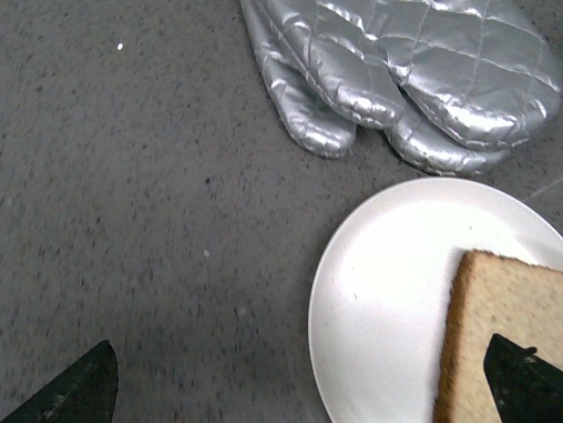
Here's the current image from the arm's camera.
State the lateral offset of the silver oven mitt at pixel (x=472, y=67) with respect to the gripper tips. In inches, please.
5 in right.

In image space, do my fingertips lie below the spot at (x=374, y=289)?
Yes.

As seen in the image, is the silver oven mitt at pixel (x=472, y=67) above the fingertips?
Yes.

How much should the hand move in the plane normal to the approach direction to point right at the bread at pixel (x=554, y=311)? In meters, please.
0.16 m right and 0.08 m down.

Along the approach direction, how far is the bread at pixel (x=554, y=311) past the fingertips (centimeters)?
12 cm.

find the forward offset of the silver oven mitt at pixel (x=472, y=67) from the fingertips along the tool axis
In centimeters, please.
20 cm.

